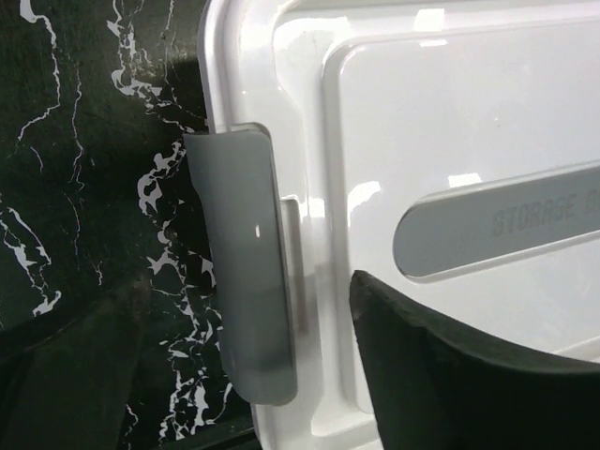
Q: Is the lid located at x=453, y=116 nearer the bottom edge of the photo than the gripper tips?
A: No.
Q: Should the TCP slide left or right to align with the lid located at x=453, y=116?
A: Right, judging by the image.
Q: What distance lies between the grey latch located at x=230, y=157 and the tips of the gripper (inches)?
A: Approximately 1.8 in.
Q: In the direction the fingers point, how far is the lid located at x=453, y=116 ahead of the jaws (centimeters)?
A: 4.8 cm forward.
